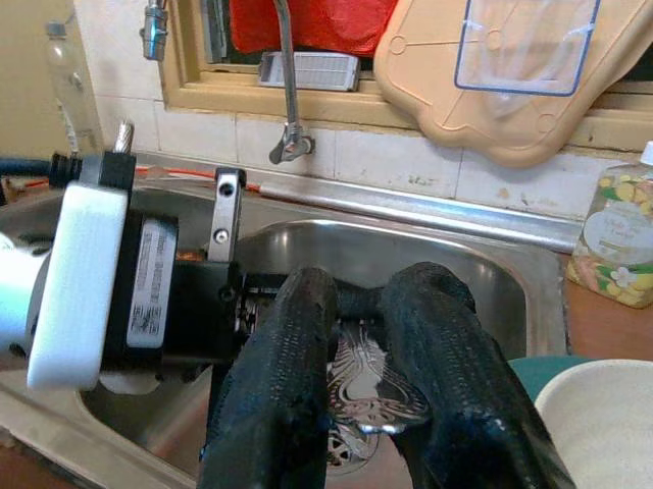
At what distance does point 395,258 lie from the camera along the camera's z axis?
52.3 cm

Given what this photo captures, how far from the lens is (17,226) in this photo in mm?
597

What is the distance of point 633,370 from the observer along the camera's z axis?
19.8 centimetres

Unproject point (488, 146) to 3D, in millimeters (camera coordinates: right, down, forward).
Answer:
(199, -116, 497)

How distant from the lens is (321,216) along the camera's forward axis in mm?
569

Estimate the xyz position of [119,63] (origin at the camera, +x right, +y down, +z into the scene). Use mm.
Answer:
(-365, -318, 729)

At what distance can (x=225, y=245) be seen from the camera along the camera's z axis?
162 mm

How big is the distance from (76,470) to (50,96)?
70.6 centimetres

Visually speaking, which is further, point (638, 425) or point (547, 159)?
point (547, 159)

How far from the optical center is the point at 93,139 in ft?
2.462

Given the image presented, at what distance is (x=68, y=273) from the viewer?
9.7cm

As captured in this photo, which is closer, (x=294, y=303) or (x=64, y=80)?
(x=294, y=303)

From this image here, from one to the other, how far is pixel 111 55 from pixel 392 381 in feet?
2.760

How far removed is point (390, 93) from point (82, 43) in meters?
0.551

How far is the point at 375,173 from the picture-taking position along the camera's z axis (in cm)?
59.5

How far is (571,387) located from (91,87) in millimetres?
841

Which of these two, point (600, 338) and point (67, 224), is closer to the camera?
point (67, 224)
